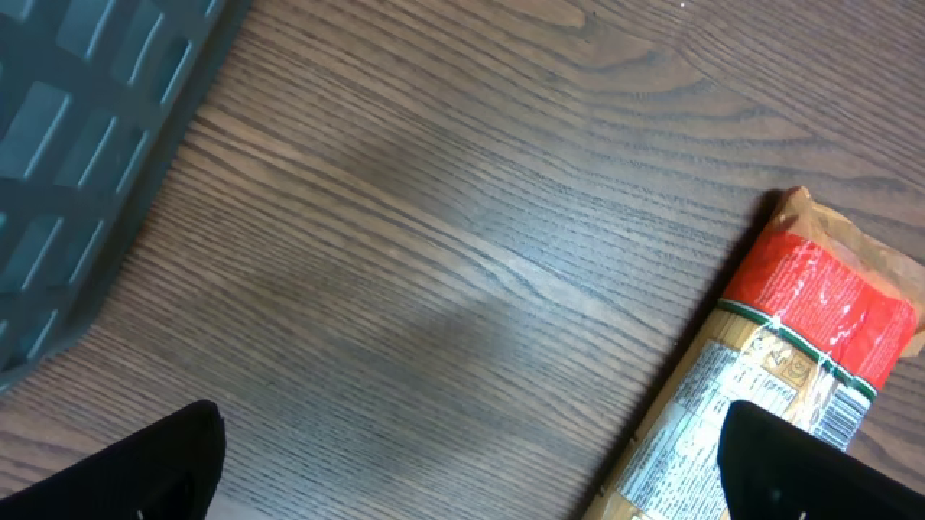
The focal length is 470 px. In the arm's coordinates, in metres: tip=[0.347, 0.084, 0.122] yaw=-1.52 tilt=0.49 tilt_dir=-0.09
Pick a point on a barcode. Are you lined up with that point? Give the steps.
Barcode: at (846, 409)
Where the gripper would land: (441, 338)
Gap right in the picture ≈ 0.180 m
Gap up in the picture ≈ -0.028 m
Picture right, in the arm's axes = (cos(yaw), sin(yaw)) = (cos(-1.52), sin(-1.52)) = (0.051, -0.999)
Picture up, in the arm's axes = (-sin(yaw), cos(yaw)) = (0.999, 0.051)
Move = gap right × picture right + gap up × picture up = 0.180 × (0.051, -0.999) + (-0.028) × (0.999, 0.051) = (-0.019, -0.181) m
Goal = tip + move = (0.347, 0.084) + (-0.019, -0.181) = (0.328, -0.097) m
Length of the move = √((-0.019)² + (-0.181)²) = 0.182 m
Lined up (within 0.02 m)? 0.182 ≥ 0.02, so no
